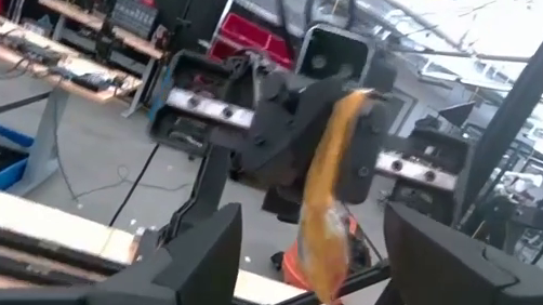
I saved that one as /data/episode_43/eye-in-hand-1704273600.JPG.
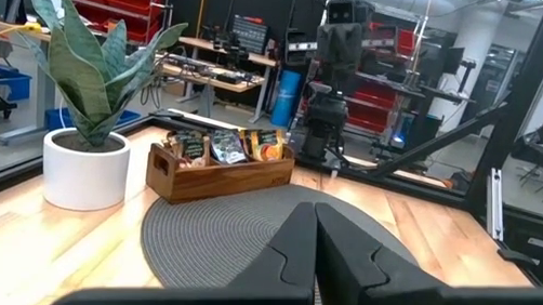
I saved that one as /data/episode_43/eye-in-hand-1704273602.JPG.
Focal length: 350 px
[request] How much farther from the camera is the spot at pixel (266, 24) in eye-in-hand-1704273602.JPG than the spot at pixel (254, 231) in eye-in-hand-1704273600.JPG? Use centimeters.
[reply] 187
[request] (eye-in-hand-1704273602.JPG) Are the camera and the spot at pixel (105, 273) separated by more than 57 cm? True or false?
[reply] False.
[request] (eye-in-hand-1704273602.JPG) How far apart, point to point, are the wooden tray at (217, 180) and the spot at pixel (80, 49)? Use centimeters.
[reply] 24
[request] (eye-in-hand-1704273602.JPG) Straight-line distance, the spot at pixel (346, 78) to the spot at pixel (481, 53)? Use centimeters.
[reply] 453
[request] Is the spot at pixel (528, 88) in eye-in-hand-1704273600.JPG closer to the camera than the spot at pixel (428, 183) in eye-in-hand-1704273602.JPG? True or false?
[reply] True.
